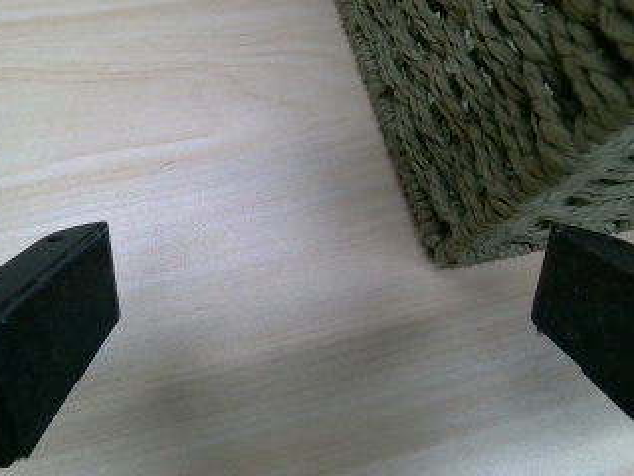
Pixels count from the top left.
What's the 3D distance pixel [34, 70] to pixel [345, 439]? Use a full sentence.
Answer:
The 3D distance between pixel [34, 70] and pixel [345, 439] comes to 15.2 centimeters.
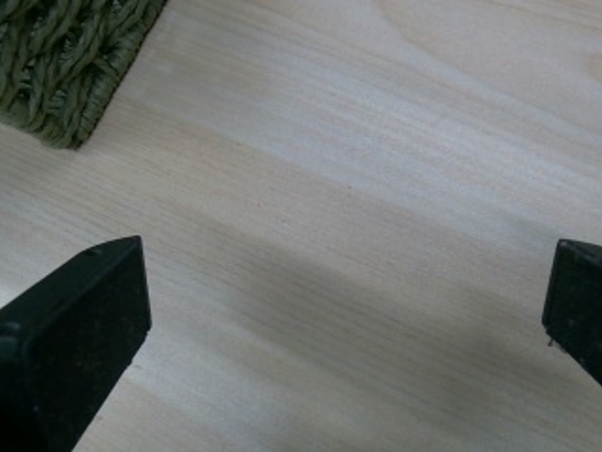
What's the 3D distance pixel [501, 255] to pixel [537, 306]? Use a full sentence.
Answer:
The 3D distance between pixel [501, 255] and pixel [537, 306] comes to 1.7 centimeters.
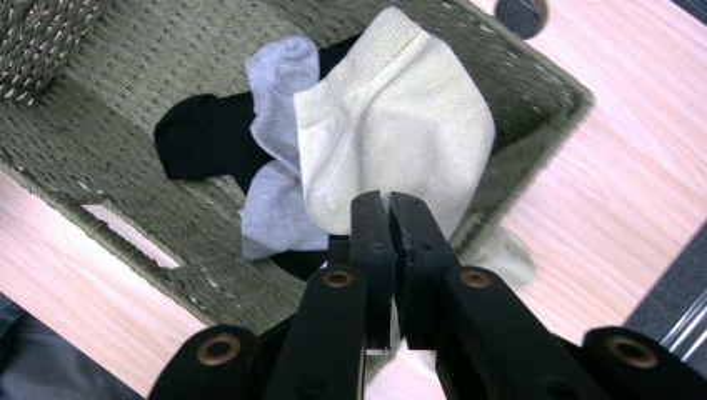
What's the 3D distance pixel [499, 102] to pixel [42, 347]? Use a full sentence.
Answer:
The 3D distance between pixel [499, 102] and pixel [42, 347] comes to 49.2 centimeters.
